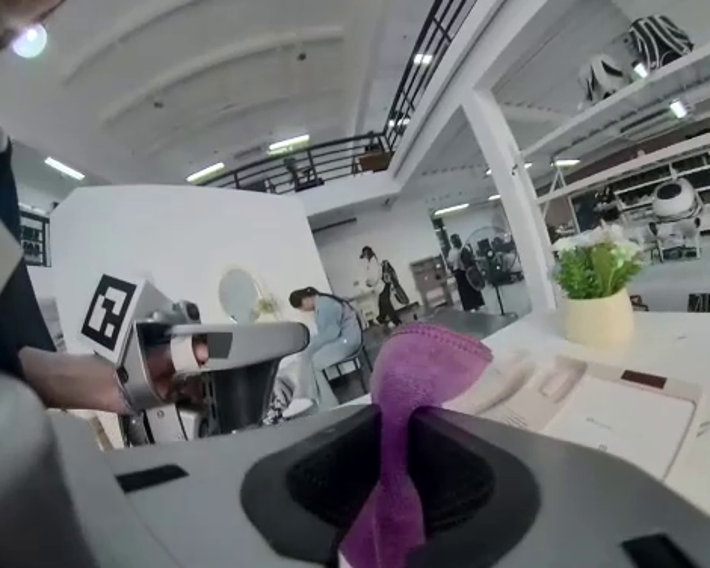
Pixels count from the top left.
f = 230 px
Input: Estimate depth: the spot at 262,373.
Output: 0.19 m
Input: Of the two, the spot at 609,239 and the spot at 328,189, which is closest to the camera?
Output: the spot at 609,239
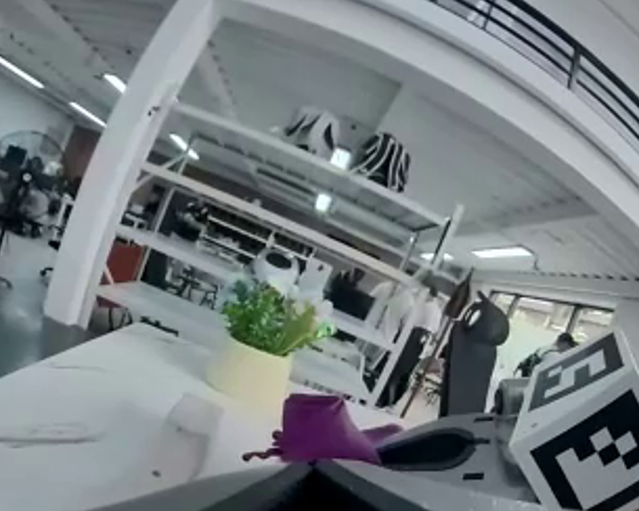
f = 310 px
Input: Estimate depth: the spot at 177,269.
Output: 3.14 m
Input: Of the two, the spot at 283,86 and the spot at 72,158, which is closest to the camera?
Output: the spot at 283,86
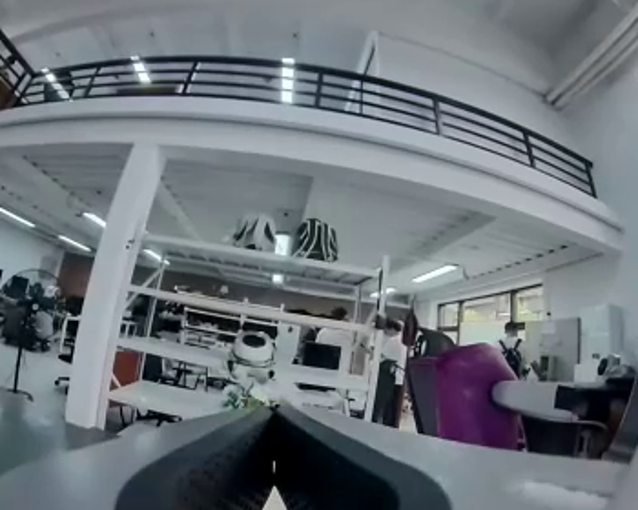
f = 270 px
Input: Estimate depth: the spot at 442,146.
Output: 2.27 m
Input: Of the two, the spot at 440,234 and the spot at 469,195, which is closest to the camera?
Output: the spot at 469,195
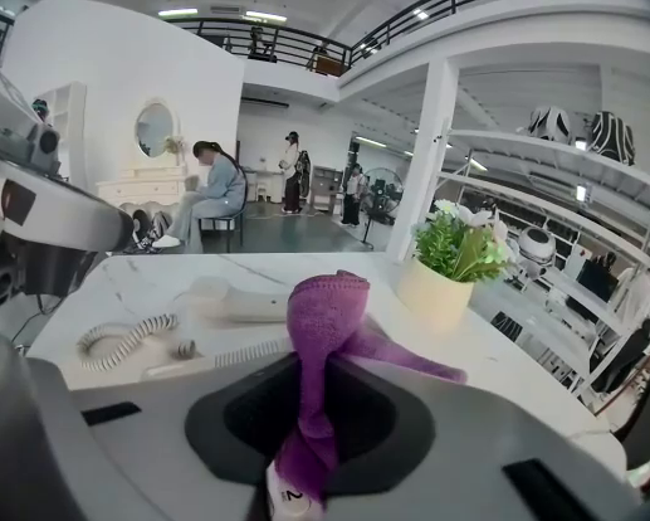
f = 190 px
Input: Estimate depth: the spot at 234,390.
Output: 0.06 m
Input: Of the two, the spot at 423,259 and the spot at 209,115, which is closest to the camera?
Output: the spot at 423,259
